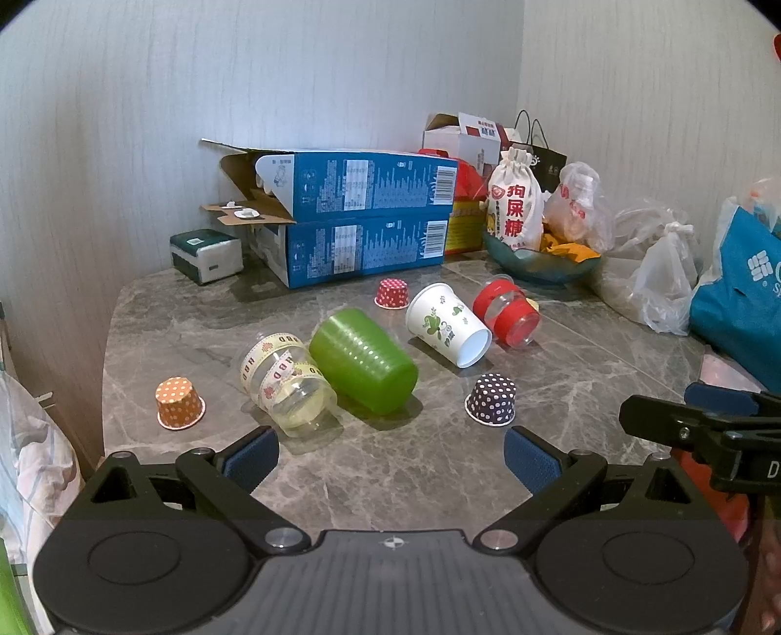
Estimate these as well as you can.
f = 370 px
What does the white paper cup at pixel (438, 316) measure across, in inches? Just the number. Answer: 2.3
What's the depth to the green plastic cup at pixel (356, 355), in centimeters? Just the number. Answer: 31.0
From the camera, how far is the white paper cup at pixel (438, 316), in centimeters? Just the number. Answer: 38.7
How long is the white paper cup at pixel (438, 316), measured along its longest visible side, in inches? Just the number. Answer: 3.9
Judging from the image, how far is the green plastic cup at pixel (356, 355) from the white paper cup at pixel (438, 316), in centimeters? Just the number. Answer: 11.8
